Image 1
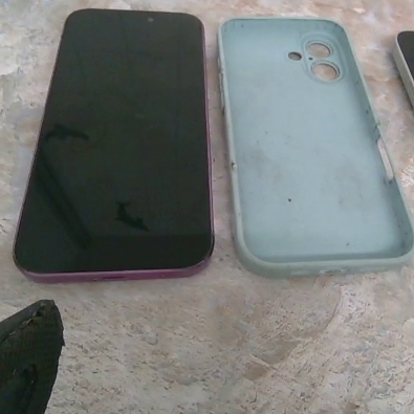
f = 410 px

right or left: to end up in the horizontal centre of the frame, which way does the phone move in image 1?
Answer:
right
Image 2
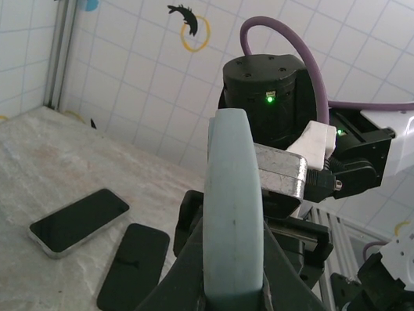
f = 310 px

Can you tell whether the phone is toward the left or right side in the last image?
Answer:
left
